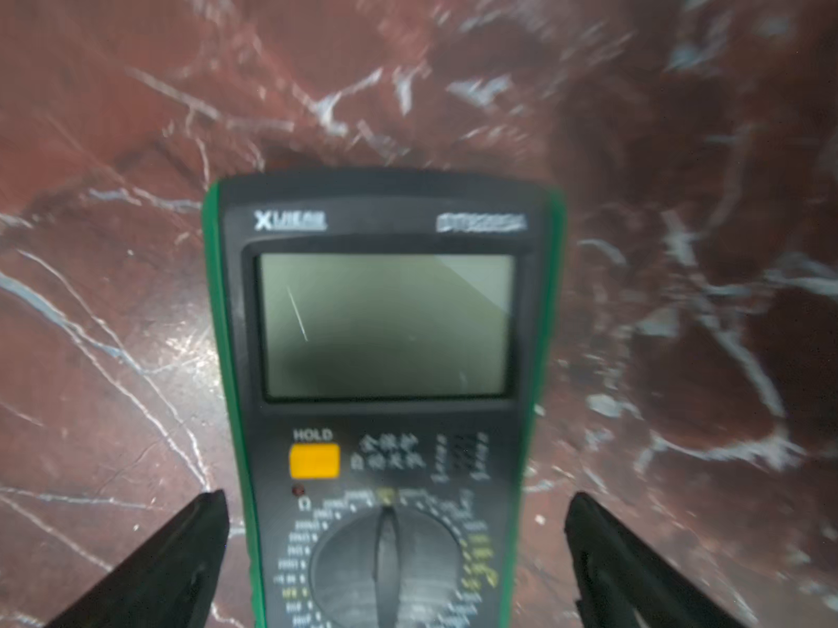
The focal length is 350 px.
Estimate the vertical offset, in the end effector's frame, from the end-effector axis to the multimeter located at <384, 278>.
up 5.6 cm

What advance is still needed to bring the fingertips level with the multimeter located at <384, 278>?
1.6 cm

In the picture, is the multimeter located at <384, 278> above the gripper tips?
yes

